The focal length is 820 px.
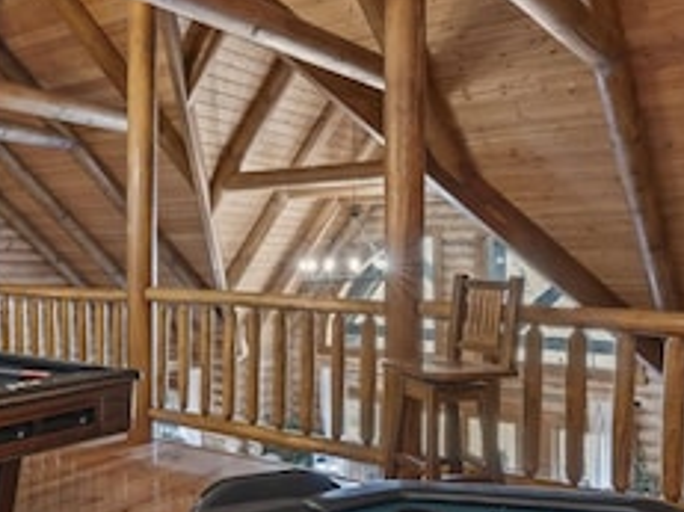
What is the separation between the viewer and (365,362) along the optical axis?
4.68m

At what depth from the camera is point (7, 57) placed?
7844mm

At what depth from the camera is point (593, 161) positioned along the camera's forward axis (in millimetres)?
6518

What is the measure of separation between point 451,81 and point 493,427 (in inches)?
122

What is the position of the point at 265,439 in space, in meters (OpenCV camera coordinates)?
(-0.46, 1.02, 4.63)

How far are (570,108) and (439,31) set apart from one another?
1027 mm

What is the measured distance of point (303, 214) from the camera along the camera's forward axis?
989 centimetres

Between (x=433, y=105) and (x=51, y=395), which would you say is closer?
(x=51, y=395)

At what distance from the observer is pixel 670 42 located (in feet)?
17.9

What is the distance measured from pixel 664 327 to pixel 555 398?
579cm

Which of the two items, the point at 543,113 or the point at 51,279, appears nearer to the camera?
the point at 543,113

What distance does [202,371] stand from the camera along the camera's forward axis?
4872 mm

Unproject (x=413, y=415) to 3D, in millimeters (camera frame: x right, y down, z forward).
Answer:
(309, 804, 4376)

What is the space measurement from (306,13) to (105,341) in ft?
9.79

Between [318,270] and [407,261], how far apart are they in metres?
6.14

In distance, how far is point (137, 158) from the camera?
5.21 metres

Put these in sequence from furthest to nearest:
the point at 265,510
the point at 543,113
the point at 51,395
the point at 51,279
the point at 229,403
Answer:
the point at 51,279
the point at 543,113
the point at 229,403
the point at 51,395
the point at 265,510

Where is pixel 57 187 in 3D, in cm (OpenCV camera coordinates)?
(-343, -82, 939)

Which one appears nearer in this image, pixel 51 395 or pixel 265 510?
pixel 265 510

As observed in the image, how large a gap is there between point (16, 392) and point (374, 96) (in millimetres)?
4901

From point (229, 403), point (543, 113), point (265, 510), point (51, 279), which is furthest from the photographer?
point (51, 279)

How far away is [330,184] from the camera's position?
8.39m

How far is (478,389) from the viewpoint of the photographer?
4076mm
